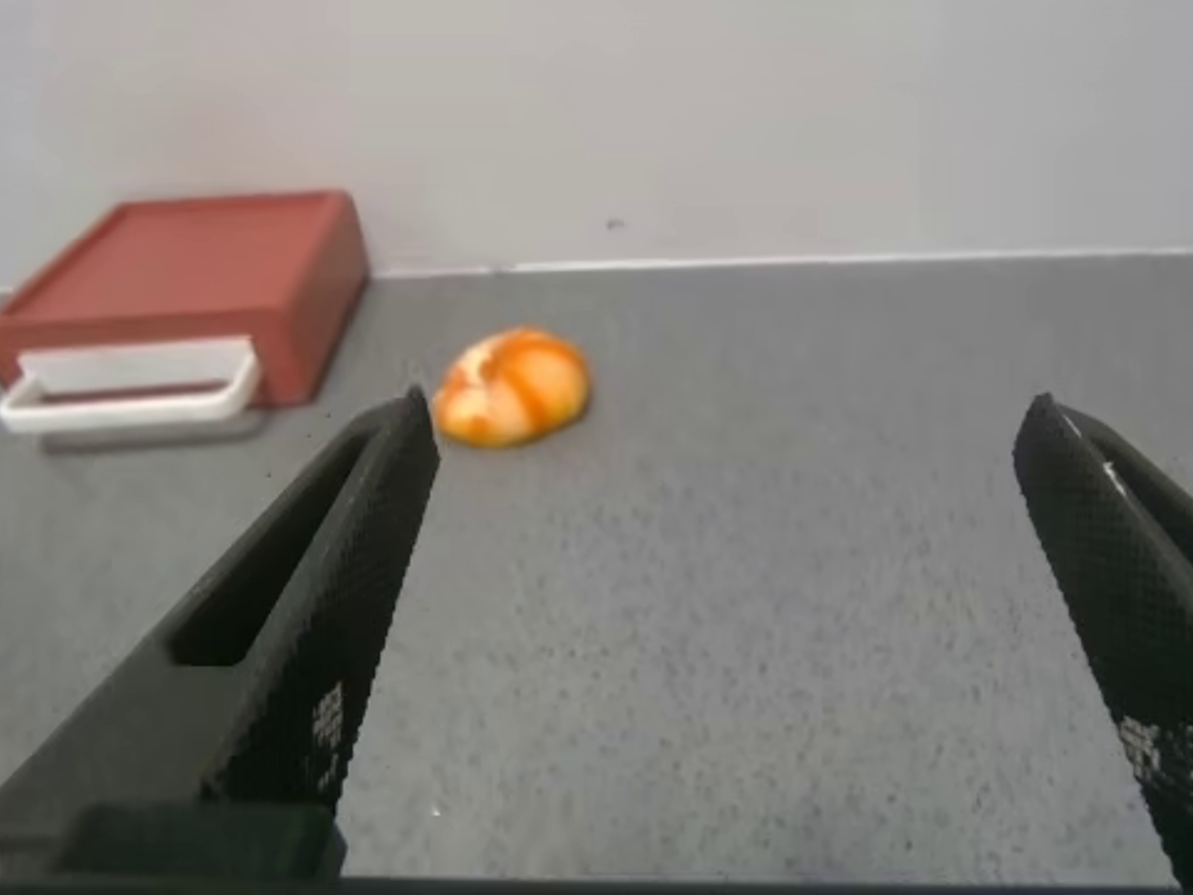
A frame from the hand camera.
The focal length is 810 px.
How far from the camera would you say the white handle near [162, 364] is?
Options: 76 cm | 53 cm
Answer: 53 cm
